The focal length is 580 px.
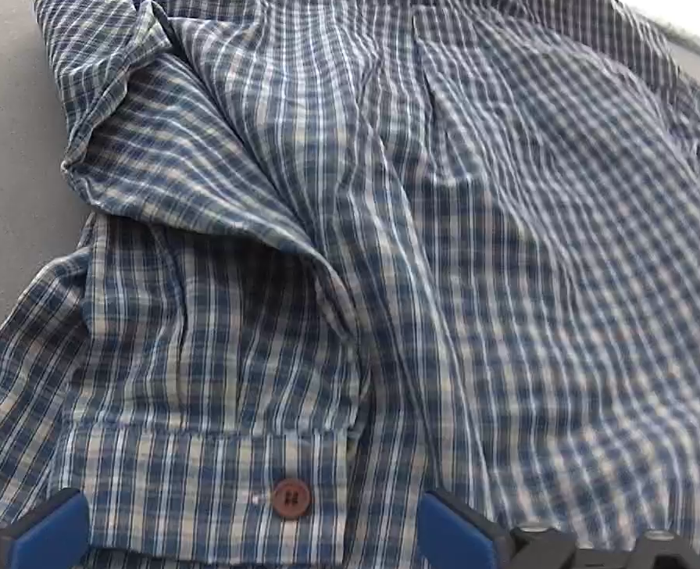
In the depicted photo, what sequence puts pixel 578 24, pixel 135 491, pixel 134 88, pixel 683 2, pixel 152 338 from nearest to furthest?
pixel 135 491 → pixel 152 338 → pixel 134 88 → pixel 578 24 → pixel 683 2

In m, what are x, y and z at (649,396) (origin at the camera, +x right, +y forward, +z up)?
(0.135, 0.232, -0.045)

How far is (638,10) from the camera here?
1.860 feet

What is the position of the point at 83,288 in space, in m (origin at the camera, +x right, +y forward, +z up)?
(-0.100, 0.204, 0.000)

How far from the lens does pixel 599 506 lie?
194mm

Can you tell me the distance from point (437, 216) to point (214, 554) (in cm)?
17.1

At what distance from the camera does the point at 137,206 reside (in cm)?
20.9

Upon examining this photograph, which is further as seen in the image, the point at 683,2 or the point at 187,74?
the point at 683,2

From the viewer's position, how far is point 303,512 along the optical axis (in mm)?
168

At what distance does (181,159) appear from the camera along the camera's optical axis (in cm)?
21.9

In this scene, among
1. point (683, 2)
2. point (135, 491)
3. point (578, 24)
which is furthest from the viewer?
point (683, 2)

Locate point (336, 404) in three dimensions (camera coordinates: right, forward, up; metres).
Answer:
(-0.004, 0.192, -0.040)

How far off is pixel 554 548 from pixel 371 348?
0.12 metres

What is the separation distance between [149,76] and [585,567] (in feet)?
0.81

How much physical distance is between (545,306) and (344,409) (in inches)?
4.34

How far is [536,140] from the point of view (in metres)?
0.32

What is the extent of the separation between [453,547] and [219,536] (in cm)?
8.0

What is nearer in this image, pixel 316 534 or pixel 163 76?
pixel 316 534

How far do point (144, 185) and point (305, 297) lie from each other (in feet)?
0.25

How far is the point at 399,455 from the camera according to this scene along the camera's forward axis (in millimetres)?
187

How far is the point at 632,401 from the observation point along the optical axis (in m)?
0.23

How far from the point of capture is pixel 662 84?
0.41 m

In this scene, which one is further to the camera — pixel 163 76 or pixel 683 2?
pixel 683 2
